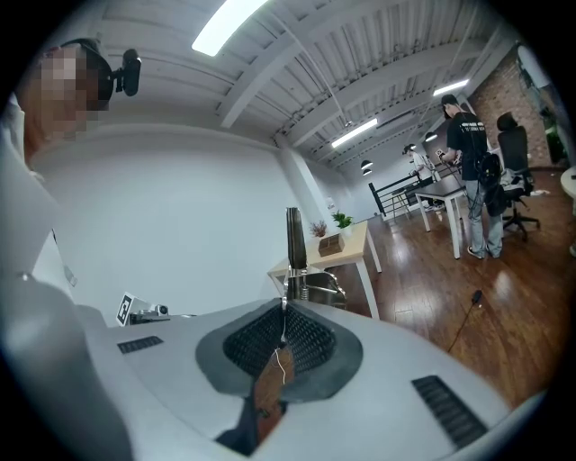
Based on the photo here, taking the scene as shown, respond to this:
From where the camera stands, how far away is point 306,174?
2.567 m

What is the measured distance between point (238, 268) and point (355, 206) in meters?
5.538

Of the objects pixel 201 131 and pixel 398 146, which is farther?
pixel 398 146

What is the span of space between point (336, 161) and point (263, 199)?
479.7 cm

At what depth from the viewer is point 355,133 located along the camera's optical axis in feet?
7.878

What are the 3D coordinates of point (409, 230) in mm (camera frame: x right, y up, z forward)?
(2417, 21, 2126)

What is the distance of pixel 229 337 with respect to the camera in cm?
5.8

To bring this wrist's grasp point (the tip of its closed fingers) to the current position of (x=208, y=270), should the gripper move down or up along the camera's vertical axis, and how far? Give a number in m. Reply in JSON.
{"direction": "down", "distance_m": 0.271}

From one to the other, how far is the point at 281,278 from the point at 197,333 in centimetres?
141.1

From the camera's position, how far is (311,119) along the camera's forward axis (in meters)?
2.127

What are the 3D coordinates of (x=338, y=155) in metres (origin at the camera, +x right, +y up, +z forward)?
(2.113, 3.083, 4.899)

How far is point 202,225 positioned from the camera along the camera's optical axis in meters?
1.078

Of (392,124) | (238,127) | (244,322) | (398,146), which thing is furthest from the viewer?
(398,146)

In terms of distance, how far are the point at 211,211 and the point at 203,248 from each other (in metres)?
0.372

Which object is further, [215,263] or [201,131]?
[201,131]

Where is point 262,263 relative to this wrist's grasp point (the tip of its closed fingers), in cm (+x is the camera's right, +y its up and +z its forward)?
(-25.8, -29.7, 132.8)

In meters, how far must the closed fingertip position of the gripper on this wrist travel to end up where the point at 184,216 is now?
1.229

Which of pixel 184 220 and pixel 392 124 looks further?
pixel 392 124

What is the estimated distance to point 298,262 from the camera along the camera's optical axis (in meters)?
0.121

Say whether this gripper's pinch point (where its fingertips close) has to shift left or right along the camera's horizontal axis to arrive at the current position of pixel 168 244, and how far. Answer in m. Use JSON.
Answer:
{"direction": "left", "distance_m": 0.880}

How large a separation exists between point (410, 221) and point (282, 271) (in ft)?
10.421

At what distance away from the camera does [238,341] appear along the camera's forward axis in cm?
6.1

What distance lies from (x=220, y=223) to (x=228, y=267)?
42.1cm

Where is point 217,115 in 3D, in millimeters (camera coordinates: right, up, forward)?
(-959, 1596, 1414)

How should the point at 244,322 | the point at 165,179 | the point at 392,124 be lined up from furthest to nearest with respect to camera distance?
1. the point at 392,124
2. the point at 165,179
3. the point at 244,322

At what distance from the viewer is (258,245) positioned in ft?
4.855

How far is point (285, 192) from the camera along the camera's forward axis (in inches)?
89.13
